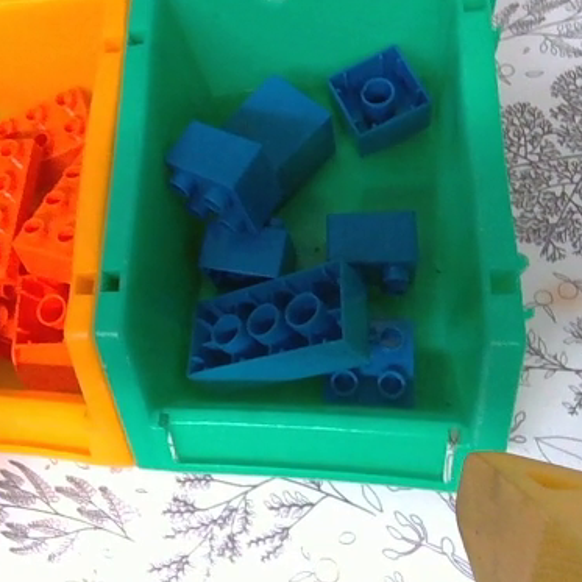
From the camera's view, does the blue brick at (386, 105) add to the count of things on the gripper's left side? -> no
To centre the blue brick at (386, 105) by extending the frame, which side should I extend, left or right? -> right
